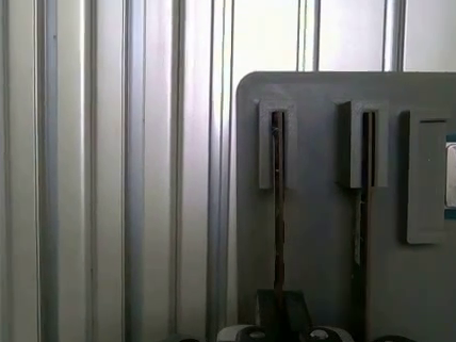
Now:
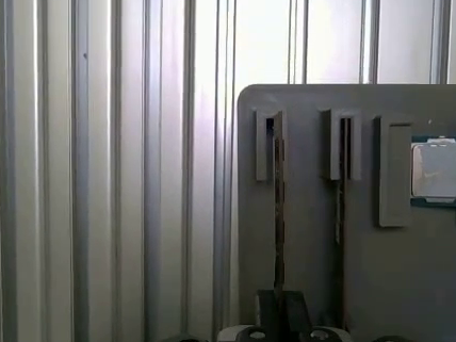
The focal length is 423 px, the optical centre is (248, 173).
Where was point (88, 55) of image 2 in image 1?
[59, 35]
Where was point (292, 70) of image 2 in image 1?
[301, 54]
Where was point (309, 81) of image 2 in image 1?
[322, 68]
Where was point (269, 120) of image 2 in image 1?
[274, 115]
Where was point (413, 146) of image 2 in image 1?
[448, 146]
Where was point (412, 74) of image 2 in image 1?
[445, 60]
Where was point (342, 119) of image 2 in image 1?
[365, 114]
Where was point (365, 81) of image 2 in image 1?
[388, 68]
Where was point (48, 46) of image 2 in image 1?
[11, 23]
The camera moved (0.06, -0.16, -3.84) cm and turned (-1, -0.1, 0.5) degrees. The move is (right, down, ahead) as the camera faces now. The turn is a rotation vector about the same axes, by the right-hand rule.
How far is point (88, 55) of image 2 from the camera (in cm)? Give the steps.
In image 1: (59, 35)
Lens distortion: small
With the camera's turn undone = (59, 35) rotated by (1, 0.1, -0.5) degrees = (58, 29)
Parallax in x = 58 - 88 = -30 px
Pixels from centre = 58 - 248 = -190 px
Depth = (focal length * move right - pixels from centre * move ahead) / parallax = (423 * 0.06 - (-190) * (-3.84)) / (-30) = (25.38 - 729.6) / (-30) = -704.22 / (-30) = 23.5 cm
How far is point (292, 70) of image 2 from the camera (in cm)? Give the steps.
In image 1: (301, 54)
Lens distortion: small
With the camera's turn undone = (301, 54) rotated by (1, 0.1, -0.5) degrees = (301, 46)
Parallax in y = 46 - 70 = -24 px
Pixels from centre = 46 - 173 = -127 px
Depth = (focal length * move down - pixels from centre * move ahead) / parallax = (423 * (-0.16) - (-127) * (-3.84)) / (-24) = (-67.68 - 487.68) / (-24) = -555.36 / (-24) = 23.1 cm
